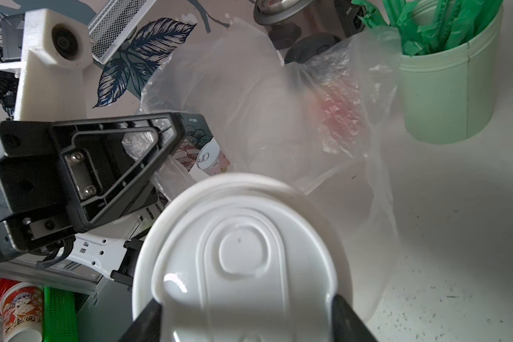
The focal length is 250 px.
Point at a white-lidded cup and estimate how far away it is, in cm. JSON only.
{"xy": [22, 300], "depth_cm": 58.2}
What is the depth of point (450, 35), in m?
0.244
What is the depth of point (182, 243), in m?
0.092
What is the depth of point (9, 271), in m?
0.595
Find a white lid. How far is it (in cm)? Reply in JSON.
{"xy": [245, 278], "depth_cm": 9.1}
